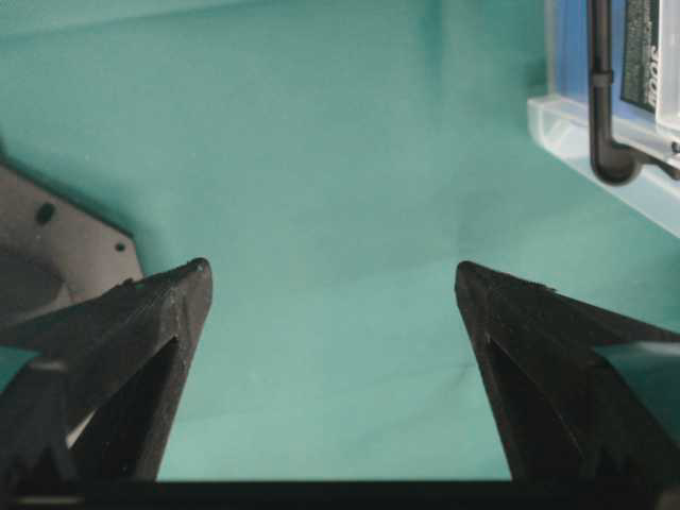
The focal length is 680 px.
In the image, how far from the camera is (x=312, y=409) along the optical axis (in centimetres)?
45.2

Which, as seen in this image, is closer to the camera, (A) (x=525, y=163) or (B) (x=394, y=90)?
(B) (x=394, y=90)

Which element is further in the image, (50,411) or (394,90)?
(394,90)

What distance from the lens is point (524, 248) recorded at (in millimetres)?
427

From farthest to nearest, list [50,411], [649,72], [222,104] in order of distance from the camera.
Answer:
[222,104]
[649,72]
[50,411]

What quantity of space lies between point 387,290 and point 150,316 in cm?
30.9

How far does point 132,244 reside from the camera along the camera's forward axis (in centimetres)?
36.9

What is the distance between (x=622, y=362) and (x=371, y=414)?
0.38 meters

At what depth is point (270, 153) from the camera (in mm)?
376

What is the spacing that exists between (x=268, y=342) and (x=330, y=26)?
7.61 inches

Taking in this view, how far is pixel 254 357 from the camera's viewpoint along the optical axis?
42.8 centimetres

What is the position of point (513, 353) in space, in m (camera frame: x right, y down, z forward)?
(0.035, 0.020, 0.128)

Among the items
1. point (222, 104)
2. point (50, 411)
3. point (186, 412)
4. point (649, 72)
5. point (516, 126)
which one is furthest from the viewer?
point (186, 412)

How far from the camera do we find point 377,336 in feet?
1.43

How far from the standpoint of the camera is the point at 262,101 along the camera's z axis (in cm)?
36.4

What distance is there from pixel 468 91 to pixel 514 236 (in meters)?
0.10

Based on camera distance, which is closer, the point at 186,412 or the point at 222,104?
the point at 222,104

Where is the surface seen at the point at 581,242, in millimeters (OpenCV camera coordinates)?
(161, -5, 432)

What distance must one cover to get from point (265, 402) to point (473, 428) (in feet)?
0.50

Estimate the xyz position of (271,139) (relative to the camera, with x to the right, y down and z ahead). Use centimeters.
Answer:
(-3.2, -6.1, 37.3)

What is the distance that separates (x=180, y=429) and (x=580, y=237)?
0.29 metres

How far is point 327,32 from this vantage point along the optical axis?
1.164 feet

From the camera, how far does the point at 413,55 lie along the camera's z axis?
36.7cm
